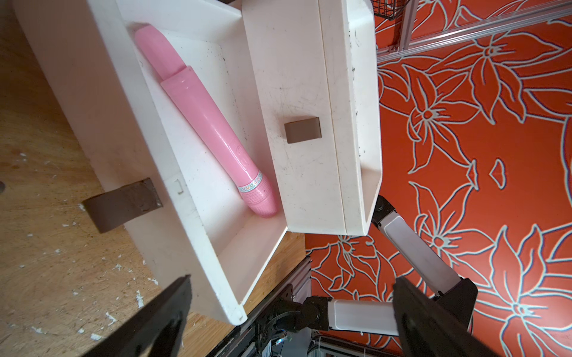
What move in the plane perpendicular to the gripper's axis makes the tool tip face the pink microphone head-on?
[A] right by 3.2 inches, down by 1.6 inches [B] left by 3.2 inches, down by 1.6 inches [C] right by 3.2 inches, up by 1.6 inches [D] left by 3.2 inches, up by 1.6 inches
[D]
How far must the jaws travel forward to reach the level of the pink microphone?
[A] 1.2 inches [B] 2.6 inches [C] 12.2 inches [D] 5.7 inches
[D]
